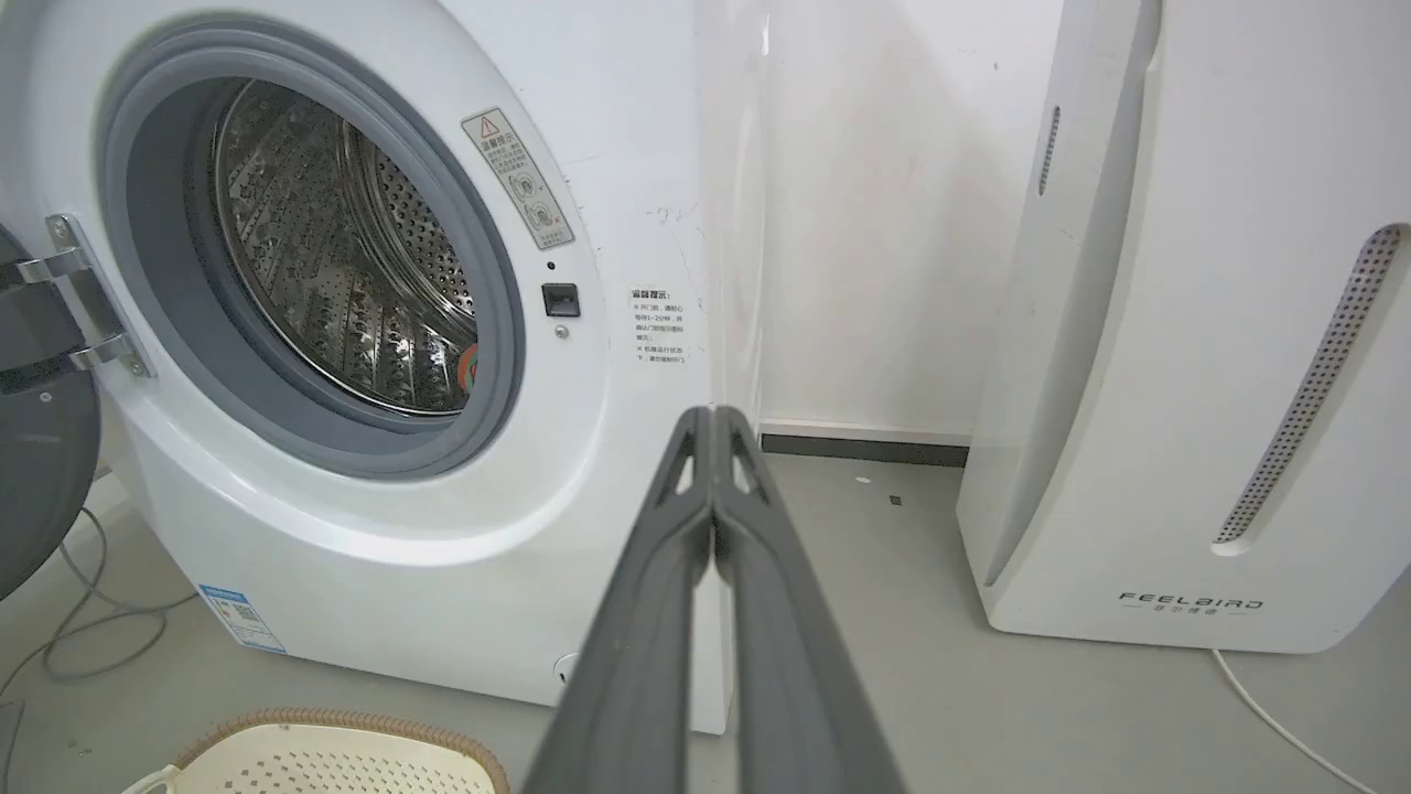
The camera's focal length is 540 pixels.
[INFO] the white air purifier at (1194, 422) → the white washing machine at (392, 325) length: 0.88 meters.
